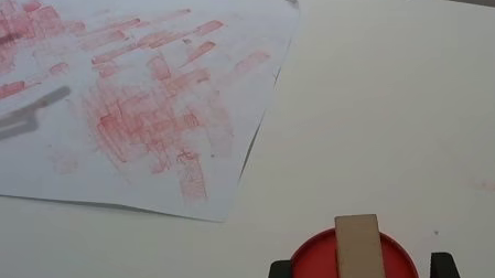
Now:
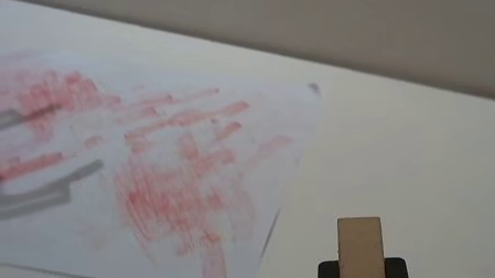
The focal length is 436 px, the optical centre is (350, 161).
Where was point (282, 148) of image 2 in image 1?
[261, 64]
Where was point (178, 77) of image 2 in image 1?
[145, 0]
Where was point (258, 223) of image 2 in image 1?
[238, 139]
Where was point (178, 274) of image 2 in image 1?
[155, 192]
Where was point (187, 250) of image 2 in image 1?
[164, 169]
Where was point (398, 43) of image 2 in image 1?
out of view
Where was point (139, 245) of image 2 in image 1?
[113, 167]
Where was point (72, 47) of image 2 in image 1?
out of view
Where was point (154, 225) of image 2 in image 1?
[128, 147]
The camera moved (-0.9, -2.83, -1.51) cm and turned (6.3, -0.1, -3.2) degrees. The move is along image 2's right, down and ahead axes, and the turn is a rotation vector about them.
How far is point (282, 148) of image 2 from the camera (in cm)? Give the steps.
Match in image 1: (261, 64)
Lens distortion: small
Without the rotation = (261, 64) rotated by (-6.3, 0.1, 3.2) degrees = (268, 109)
Disparity in y = 109 - 148 = -39 px
Pixels from centre = 109 - 161 = -52 px
Depth = (focal length * move down - pixels from centre * move ahead) / disparity = (436 * (-2.83) - (-52) * (-1.51)) / (-39) = (-1233.88 - 78.52) / (-39) = -1312.4 / (-39) = 33.7 cm
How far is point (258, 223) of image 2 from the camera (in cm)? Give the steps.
Match in image 1: (238, 139)
Lens distortion: small
Without the rotation = (238, 139) rotated by (-6.3, 0.1, 3.2) degrees = (239, 181)
Disparity in y = 181 - 223 = -42 px
Pixels from centre = 181 - 161 = 20 px
Depth = (focal length * move down - pixels from centre * move ahead) / disparity = (436 * (-2.83) - 20 * (-1.51)) / (-42) = (-1233.88 - (-30.2)) / (-42) = -1203.68 / (-42) = 28.7 cm
